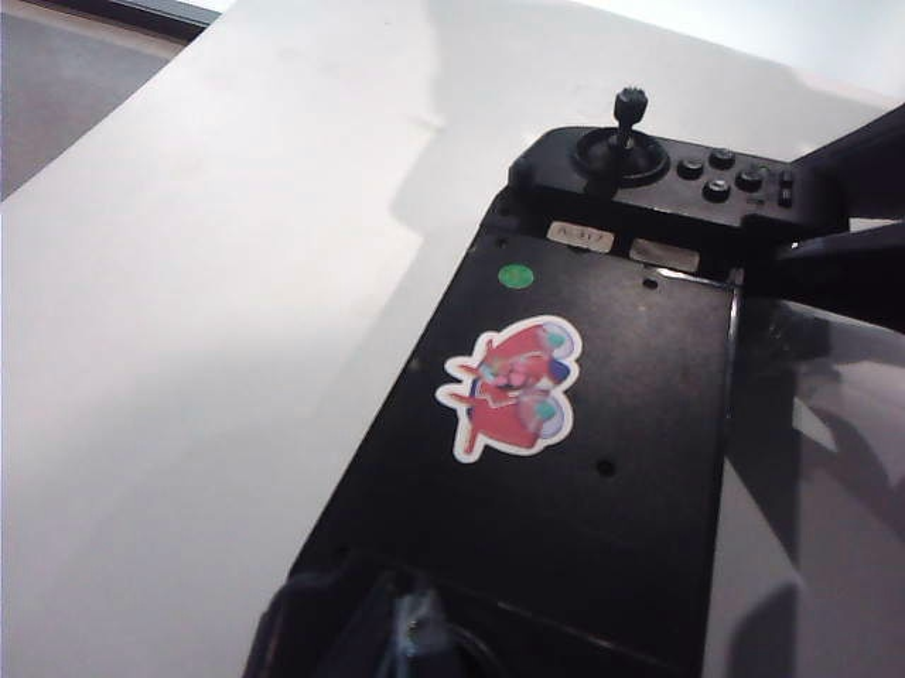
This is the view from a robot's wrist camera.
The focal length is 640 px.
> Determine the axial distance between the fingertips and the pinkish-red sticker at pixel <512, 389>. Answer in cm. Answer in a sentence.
Counting only the direction the gripper points, the pinkish-red sticker at pixel <512, 389> is ahead of the jaw tips by 7.1 cm.
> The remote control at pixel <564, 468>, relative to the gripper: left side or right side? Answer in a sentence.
Compared with the jaws, the remote control at pixel <564, 468> is off to the right.
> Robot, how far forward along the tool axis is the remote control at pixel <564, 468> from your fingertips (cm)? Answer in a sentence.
The forward offset of the remote control at pixel <564, 468> from the gripper's fingertips along the tool axis is 5.0 cm.
